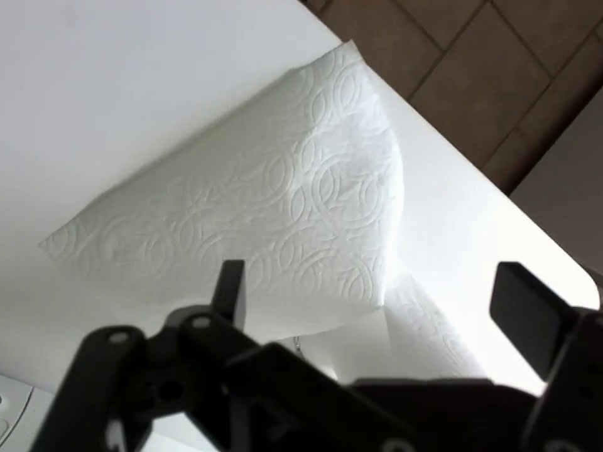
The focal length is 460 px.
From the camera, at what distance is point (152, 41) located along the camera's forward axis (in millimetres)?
308

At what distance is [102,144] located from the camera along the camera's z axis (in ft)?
1.049

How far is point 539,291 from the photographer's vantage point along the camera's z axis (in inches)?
5.39

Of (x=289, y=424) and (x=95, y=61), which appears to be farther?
(x=95, y=61)

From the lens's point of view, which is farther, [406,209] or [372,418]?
[406,209]

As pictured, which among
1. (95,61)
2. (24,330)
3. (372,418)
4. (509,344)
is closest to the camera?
(372,418)

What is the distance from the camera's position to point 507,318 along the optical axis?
0.503ft

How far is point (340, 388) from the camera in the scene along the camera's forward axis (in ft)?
0.282

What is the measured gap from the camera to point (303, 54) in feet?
1.115

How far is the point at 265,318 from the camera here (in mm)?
349

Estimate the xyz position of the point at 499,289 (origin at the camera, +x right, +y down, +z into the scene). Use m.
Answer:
(0.067, 0.021, 0.160)

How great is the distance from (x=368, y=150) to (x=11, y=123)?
0.825 ft

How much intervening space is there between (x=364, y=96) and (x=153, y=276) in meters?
0.212

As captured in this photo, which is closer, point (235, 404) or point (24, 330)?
point (235, 404)

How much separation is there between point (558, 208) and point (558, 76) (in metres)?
0.363

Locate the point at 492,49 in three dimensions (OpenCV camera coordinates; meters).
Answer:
(0.463, -0.430, 1.151)

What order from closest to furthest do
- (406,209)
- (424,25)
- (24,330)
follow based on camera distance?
(24,330) < (406,209) < (424,25)

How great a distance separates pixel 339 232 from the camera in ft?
1.114

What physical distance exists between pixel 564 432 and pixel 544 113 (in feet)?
4.478

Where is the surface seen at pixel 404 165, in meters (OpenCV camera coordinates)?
(0.088, -0.052, 0.397)

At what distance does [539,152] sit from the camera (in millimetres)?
1291

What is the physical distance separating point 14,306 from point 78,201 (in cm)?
9.7

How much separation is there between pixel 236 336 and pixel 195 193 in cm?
23.9
